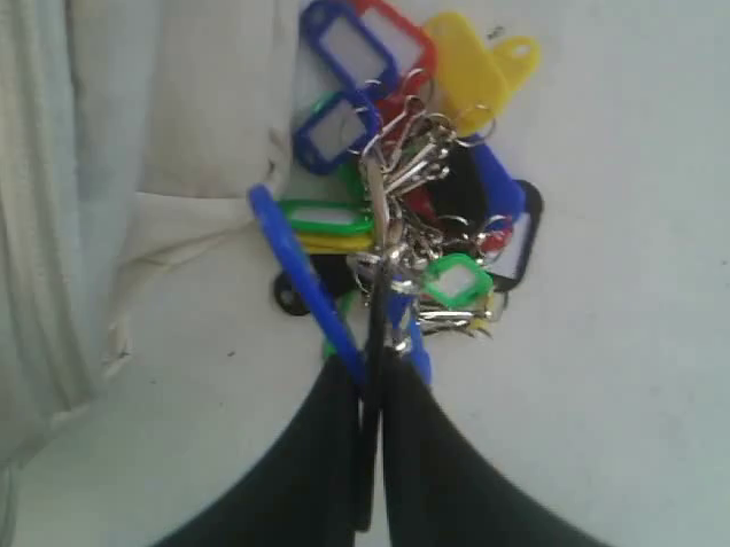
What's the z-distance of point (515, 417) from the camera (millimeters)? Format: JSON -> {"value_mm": 266}
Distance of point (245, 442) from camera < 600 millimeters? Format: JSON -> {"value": true}
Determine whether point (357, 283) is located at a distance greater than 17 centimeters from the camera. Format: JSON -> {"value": true}
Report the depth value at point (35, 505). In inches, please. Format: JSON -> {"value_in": 11.4}
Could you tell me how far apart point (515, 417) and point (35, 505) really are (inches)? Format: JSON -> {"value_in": 9.5}
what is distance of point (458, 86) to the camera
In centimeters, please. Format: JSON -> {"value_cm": 22.3}
